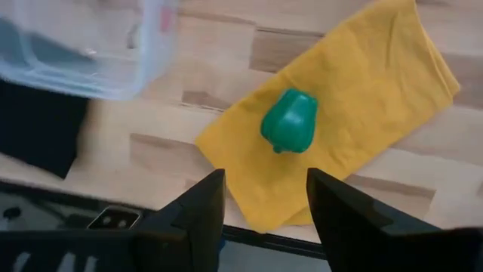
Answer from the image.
Query: For the yellow cloth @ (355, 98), what's the left/right correction for the gripper? [cm] Digits only. Use signs: + is right.
Result: 9.0
Query: Forward gap along the tool axis between gripper tips and the yellow cloth? [cm] Digits only.
Result: 12.7
Query: For the tool to point directly at the yellow cloth, does it move up or down in the camera picture?
Result: up
